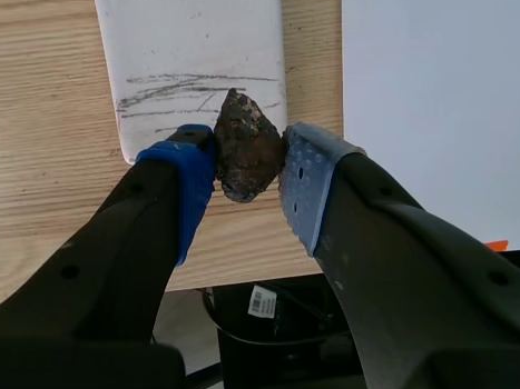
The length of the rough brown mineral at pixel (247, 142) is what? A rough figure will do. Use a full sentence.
The actual length of the rough brown mineral at pixel (247, 142) is close to 0.03 m.
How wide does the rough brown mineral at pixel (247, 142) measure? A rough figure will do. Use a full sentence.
Side to side, the width of the rough brown mineral at pixel (247, 142) is about 0.02 m.
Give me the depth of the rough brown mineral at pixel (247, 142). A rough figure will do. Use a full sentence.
The camera sees the rough brown mineral at pixel (247, 142) at a depth of 0.13 m.
